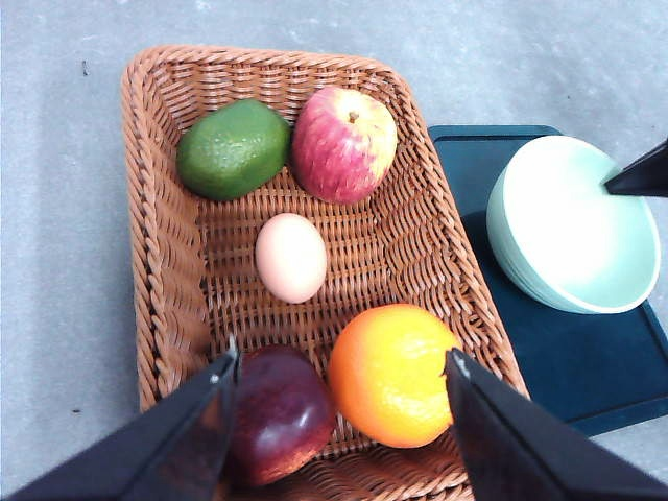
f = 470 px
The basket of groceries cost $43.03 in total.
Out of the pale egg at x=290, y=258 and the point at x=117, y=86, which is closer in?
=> Of the pale egg at x=290, y=258 and the point at x=117, y=86, the one in front from the camera's view is the pale egg at x=290, y=258.
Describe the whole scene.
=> A woven brown basket sits on a grey surface, holding a green fruit, a red and yellow apple, an egg, a dark red fruit and an orange. To its right, a pale mint bowl is tilted on a dark blue-green tray, with a black pointed object at its rim. Dark gripper fingers reach in from the bottom of the view.
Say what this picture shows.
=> A brown wicker basket holds an egg and several round fruit-like items, with a pale green bowl on a dark tray beside it.
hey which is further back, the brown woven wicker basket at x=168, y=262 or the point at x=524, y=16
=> Between the brown woven wicker basket at x=168, y=262 and the point at x=524, y=16, the greater distance from the camera belongs to the point at x=524, y=16.
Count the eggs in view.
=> There is one egg.
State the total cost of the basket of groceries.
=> The basket of groceries cost $43.03.
